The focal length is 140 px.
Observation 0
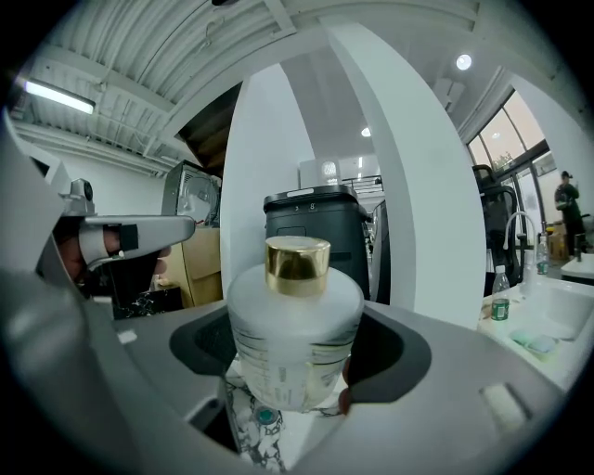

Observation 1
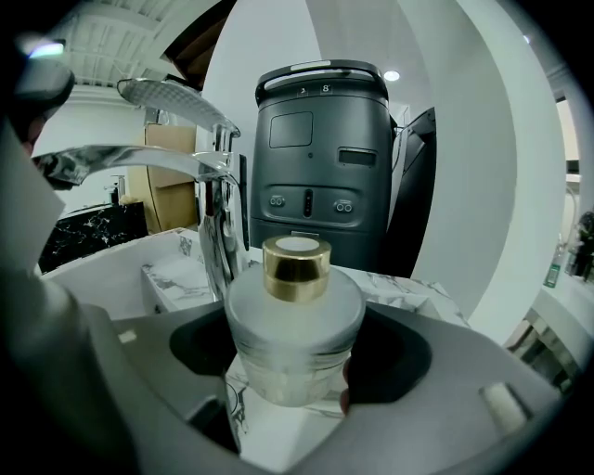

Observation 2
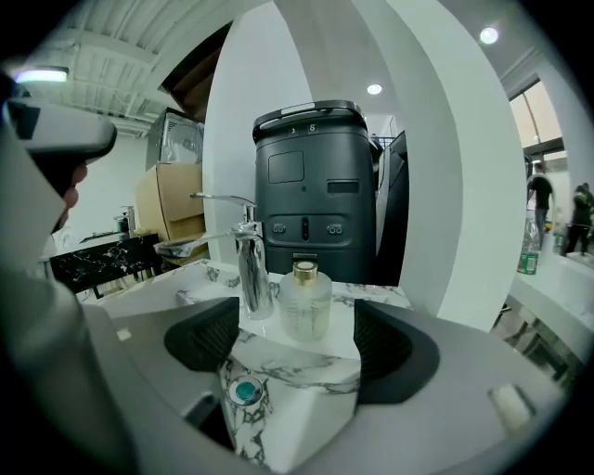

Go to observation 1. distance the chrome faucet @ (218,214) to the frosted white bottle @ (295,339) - 9 centimetres
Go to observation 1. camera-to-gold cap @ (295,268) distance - 5 centimetres
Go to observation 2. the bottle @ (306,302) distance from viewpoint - 14 centimetres
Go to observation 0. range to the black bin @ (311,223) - 66 centimetres
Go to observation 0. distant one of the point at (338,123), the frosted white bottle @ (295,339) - The point at (338,123)
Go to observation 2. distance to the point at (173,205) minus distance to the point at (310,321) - 34 centimetres
